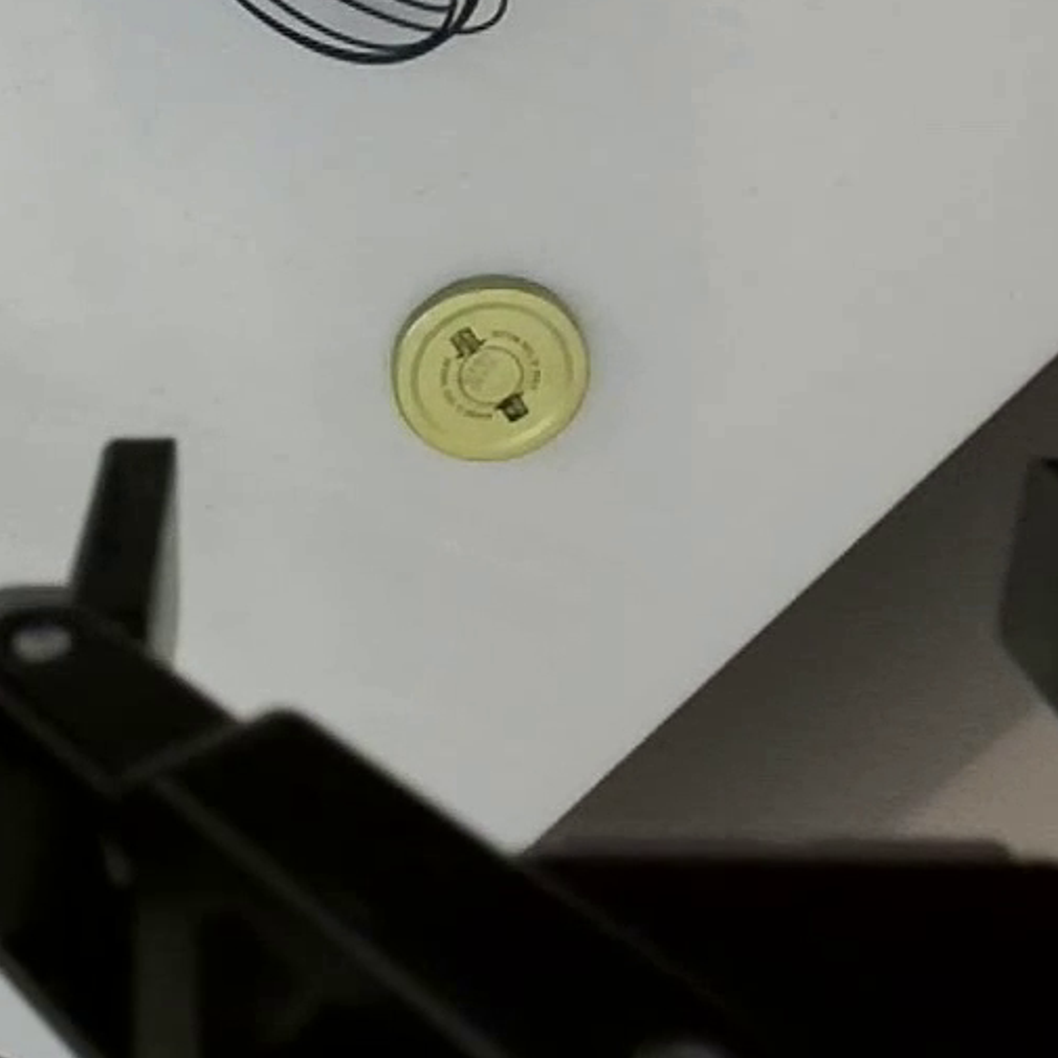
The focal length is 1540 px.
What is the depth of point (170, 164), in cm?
49.4
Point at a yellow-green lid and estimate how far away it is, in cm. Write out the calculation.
Location: (495, 369)
Edge pixels: (394, 368), (587, 368)
Apparent size = 587 − 394 = 193 px
True size ≈ 6.5 cm
Distance from the camera = focal length × true size / apparent size = 1540 × 6.5 / 193 = 51.9 cm
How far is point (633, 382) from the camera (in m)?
0.534
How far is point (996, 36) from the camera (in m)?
0.485
